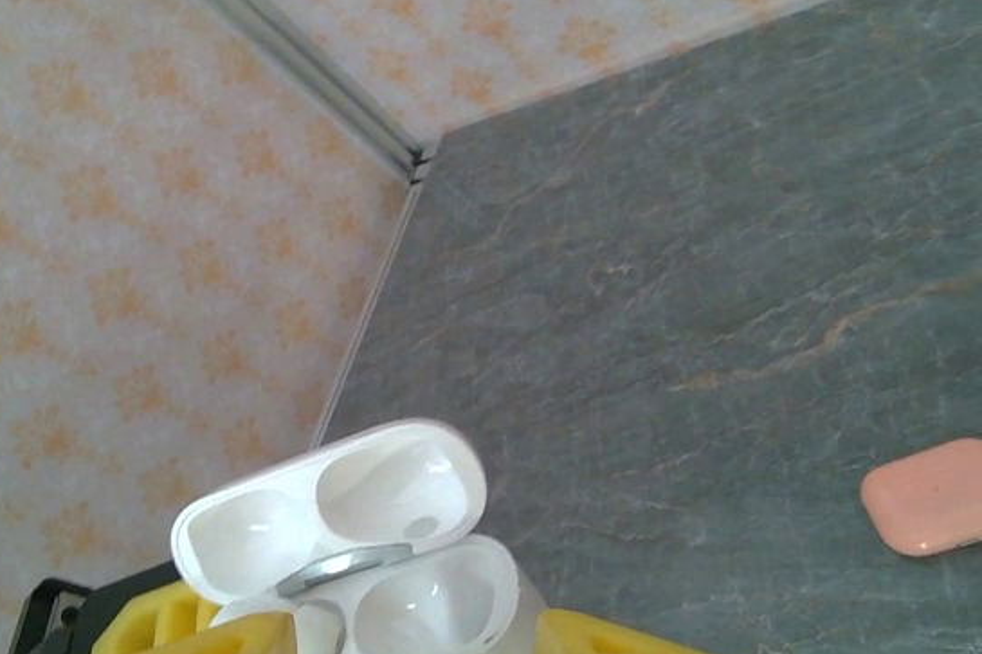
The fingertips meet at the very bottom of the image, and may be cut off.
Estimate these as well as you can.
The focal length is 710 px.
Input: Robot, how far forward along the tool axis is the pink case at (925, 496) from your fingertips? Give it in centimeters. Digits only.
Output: 19.5
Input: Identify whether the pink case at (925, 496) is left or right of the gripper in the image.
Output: right
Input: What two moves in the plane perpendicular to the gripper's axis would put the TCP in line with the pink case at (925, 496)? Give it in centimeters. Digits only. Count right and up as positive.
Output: (23.4, -11.6)
